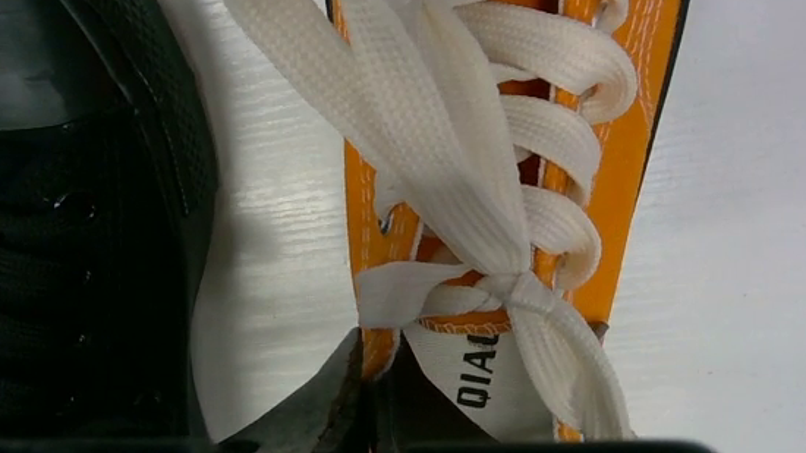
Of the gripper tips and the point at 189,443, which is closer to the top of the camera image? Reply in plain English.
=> The gripper tips are nearer the top of the camera image than the point at 189,443.
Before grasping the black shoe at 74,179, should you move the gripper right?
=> no
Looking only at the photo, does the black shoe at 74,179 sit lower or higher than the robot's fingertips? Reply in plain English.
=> The black shoe at 74,179 is higher in the photo.
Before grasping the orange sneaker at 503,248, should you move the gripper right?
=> yes
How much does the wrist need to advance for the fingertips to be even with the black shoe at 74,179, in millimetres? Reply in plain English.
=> Measured along the approach axis, the fingertips are short of the black shoe at 74,179 by 17 millimetres.
